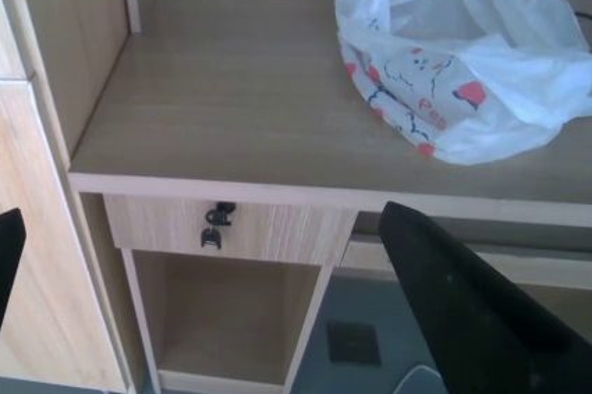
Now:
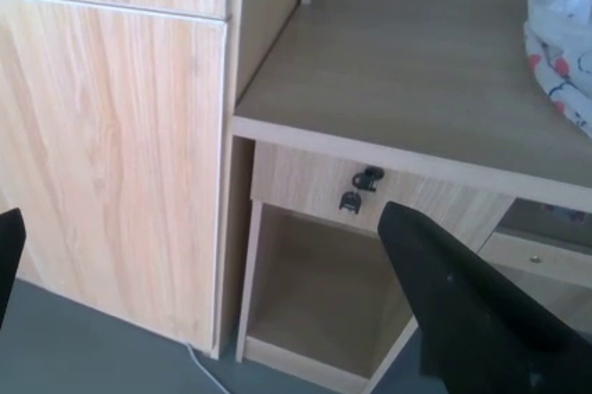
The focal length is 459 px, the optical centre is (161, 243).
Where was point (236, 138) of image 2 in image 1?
[81, 193]
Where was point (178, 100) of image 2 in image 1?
[8, 165]
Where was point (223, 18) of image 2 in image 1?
[25, 78]
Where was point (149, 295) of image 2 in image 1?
[47, 354]
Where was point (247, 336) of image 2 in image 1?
[158, 370]
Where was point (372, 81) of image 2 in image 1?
[209, 110]
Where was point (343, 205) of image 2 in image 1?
[204, 242]
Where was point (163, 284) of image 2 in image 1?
[57, 341]
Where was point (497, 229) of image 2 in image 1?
[352, 238]
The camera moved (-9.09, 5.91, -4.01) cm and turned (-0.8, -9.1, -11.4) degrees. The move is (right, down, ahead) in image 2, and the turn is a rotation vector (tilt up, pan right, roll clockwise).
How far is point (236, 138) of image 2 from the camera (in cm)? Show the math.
Same point in image 1: (81, 193)
Lens distortion: small
Corrected for the turn = (81, 193) rotated by (0.8, 9.1, 11.4) degrees = (166, 180)
Disparity in x = 166 - 236 = -70 px
Pixels from centre = 166 - 161 = 5 px
Depth = (focal length * move right - pixels from centre * move ahead) / disparity = (459 * (-9.09) - 5 * (-4.01)) / (-70) = (-4172.31 - (-20.05)) / (-70) = -4152.26 / (-70) = 59.3 cm
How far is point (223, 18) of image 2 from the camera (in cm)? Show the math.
Same point in image 1: (25, 78)
Lens distortion: small
Corrected for the turn = (25, 78) rotated by (0.8, 9.1, 11.4) degrees = (135, 59)
Disparity in x = 135 - 223 = -88 px
Pixels from centre = 135 - 161 = -26 px
Depth = (focal length * move right - pixels from centre * move ahead) / disparity = (459 * (-9.09) - (-26) * (-4.01)) / (-88) = (-4172.31 - 104.26) / (-88) = -4276.57 / (-88) = 48.6 cm
